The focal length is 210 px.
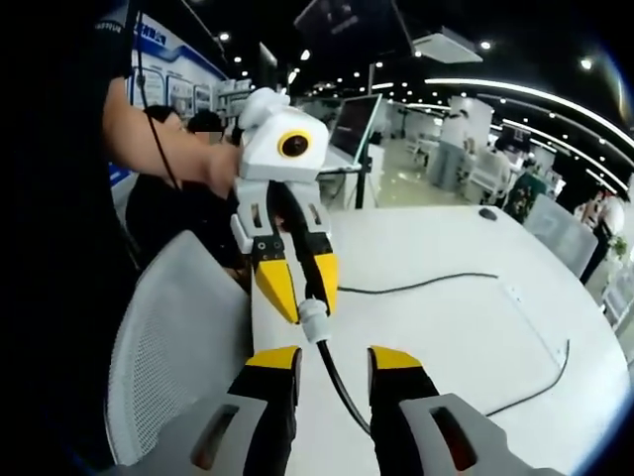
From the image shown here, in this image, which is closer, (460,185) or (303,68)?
(460,185)

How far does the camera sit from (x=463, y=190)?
2.920 metres

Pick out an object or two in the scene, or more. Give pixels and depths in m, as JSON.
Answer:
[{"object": "chair", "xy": [173, 338], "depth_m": 0.200}]

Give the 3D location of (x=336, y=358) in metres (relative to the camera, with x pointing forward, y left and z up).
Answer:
(0.282, -0.015, -0.167)

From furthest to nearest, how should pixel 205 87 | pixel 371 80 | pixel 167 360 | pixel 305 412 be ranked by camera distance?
pixel 205 87 → pixel 371 80 → pixel 305 412 → pixel 167 360

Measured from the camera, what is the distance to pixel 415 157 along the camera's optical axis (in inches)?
156.18

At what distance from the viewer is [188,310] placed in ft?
0.813

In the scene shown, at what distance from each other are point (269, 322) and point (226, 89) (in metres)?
4.075

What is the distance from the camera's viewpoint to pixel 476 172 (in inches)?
88.72

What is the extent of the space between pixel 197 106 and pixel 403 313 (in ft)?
11.813

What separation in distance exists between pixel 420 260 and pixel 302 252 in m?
0.400

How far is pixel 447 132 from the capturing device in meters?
2.552

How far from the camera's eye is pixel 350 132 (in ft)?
2.080

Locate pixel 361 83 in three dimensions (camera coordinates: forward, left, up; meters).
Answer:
(3.955, -0.860, 3.998)

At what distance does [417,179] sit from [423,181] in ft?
0.393

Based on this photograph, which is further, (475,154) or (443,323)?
(475,154)

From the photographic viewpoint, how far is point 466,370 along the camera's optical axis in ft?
0.801

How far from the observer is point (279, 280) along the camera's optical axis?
0.462 ft
